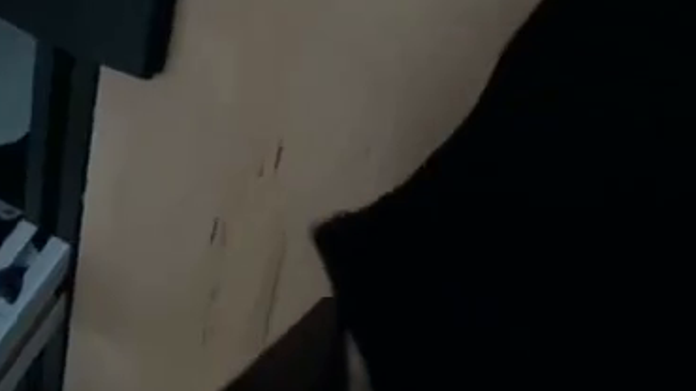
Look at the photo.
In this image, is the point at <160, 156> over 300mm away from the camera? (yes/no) No
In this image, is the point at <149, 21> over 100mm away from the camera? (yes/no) Yes
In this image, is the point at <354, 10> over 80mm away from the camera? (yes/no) Yes
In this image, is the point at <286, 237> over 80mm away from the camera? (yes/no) Yes
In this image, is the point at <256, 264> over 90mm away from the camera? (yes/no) Yes
